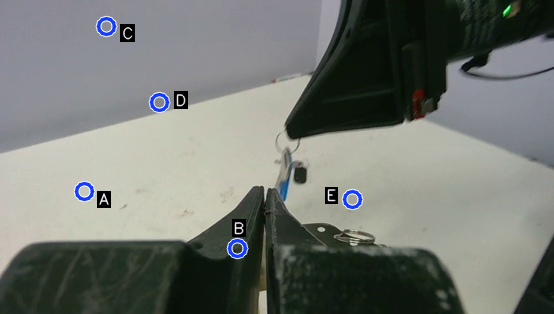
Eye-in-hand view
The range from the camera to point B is 7.0 cm.
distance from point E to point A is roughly 42.0 cm
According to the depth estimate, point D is 70.2 cm from the camera.
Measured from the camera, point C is 55.9 cm away.
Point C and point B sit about 65.5 cm from each other.
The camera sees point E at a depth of 44.2 cm.
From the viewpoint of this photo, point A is 44.0 cm away.
